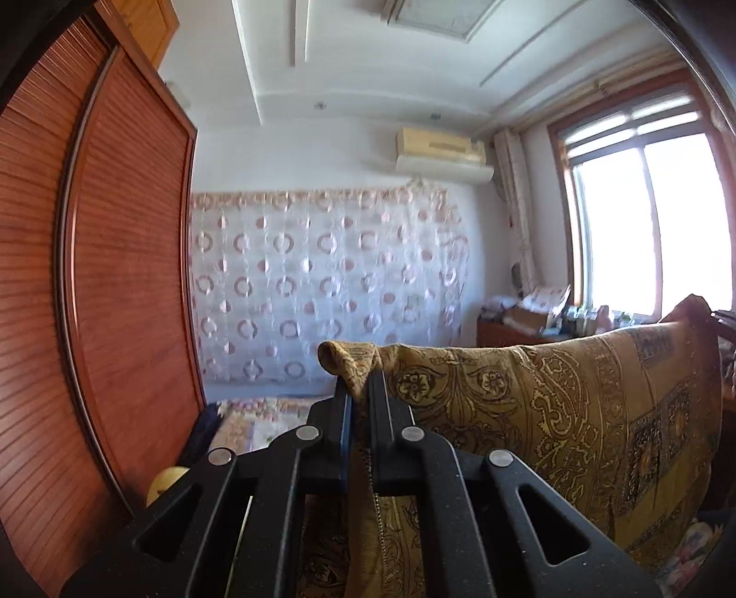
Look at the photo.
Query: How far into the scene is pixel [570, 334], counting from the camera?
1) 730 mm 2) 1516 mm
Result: 2) 1516 mm
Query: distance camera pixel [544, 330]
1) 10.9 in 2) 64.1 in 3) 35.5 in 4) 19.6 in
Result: 2) 64.1 in
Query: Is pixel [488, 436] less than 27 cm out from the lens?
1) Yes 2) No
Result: 1) Yes
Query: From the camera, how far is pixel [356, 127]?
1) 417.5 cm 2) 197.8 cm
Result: 2) 197.8 cm
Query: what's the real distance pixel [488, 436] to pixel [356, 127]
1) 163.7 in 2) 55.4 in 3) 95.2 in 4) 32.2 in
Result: 3) 95.2 in
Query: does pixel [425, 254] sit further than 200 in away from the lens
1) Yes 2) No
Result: 2) No
